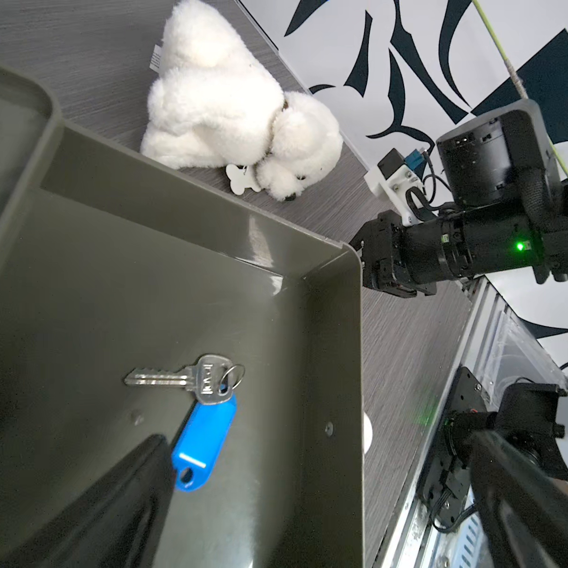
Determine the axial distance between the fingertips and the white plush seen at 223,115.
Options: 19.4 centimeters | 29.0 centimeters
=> 29.0 centimeters
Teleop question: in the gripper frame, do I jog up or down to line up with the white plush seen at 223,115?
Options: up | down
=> up
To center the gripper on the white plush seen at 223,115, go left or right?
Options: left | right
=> left
